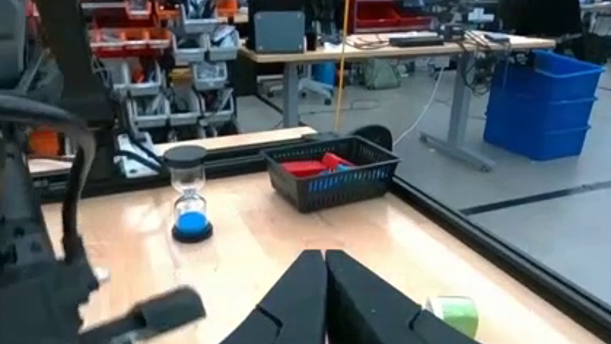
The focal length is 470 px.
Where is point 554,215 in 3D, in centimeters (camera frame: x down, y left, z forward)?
(21.5, -122.7, 240.5)

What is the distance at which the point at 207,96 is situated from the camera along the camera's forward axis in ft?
7.299

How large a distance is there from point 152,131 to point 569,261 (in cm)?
190.0

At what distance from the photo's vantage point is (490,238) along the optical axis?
1.655ft

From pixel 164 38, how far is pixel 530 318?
78.39 inches

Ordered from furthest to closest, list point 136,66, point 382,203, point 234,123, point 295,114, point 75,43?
point 295,114 → point 234,123 → point 136,66 → point 382,203 → point 75,43

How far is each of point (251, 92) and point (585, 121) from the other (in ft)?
7.720

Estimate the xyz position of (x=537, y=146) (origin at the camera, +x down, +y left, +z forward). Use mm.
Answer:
(-154, -1422, 3008)

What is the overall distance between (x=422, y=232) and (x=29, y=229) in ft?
1.367

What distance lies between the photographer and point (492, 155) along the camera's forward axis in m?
3.156

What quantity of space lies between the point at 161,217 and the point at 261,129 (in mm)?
2739

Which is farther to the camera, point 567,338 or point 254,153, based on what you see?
point 254,153

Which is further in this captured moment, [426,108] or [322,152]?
[426,108]

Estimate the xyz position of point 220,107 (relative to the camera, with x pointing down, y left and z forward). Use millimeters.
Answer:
(-308, 407, 2252)

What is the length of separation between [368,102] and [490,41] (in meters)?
1.491

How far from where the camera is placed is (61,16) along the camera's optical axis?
0.476m

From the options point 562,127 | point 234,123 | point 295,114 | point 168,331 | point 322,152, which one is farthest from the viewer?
point 562,127

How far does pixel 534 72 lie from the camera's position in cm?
289.9

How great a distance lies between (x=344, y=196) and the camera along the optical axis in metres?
0.596

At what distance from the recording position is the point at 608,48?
18.440 ft

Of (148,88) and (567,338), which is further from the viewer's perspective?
(148,88)

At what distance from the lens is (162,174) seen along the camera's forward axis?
0.642 m

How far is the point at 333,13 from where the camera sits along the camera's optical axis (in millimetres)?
3422
